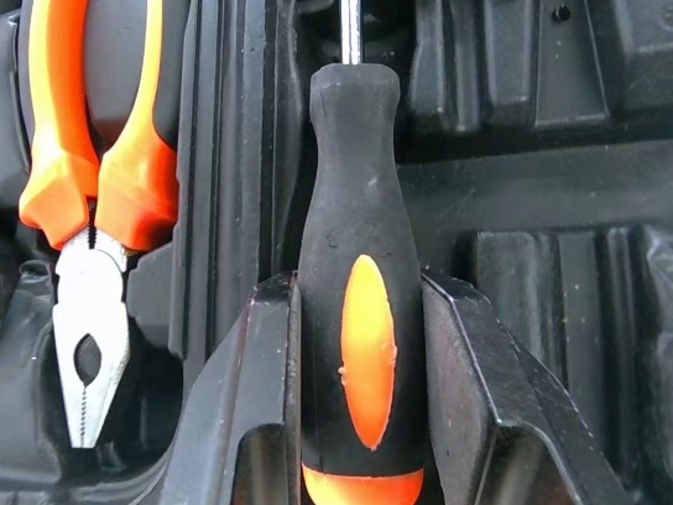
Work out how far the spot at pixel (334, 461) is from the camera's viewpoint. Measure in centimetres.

Approx. 7.7 cm.

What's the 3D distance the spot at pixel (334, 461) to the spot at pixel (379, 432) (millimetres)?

Approx. 9 mm.

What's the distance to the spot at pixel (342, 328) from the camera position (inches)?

Approx. 3.1 in.

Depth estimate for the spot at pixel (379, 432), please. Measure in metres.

Approx. 0.076 m.

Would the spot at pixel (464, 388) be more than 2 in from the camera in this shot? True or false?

True.

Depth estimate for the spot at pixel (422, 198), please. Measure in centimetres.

Approx. 11.3 cm.

